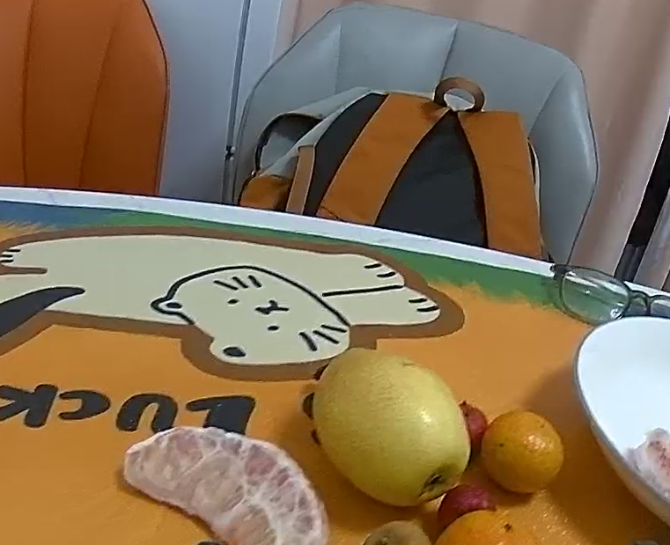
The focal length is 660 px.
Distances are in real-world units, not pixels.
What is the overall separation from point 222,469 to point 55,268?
23.8 centimetres

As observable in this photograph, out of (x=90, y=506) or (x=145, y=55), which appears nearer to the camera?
(x=90, y=506)

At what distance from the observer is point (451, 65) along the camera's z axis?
0.889 meters

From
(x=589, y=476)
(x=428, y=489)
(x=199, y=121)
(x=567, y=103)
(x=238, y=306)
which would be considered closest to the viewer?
(x=428, y=489)

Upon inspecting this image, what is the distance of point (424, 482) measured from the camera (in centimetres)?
24.9

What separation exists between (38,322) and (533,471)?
291 millimetres

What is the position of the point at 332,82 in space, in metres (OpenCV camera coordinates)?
(-0.009, -0.260, 0.871)

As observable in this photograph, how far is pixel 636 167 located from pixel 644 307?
4.087ft

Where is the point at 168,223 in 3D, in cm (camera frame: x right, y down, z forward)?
(-13.0, -4.1, 50.3)

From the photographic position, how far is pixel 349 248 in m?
0.504

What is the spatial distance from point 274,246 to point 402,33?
1.741 ft

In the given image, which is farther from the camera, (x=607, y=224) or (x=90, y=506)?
(x=607, y=224)

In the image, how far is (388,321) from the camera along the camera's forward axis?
1.368 feet

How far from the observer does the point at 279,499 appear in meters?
0.249

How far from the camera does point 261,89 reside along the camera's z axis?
854 millimetres

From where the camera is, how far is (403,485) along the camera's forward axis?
249 millimetres

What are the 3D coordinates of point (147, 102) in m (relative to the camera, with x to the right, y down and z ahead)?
(-0.289, -0.266, 0.957)

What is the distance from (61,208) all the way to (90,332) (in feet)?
0.626

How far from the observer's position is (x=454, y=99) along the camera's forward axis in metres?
0.804

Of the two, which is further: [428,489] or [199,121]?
[199,121]

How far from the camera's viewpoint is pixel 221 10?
40.21 inches

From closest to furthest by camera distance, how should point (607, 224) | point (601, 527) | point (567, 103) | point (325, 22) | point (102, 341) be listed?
point (601, 527) → point (102, 341) → point (567, 103) → point (325, 22) → point (607, 224)

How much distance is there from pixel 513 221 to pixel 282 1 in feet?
1.888
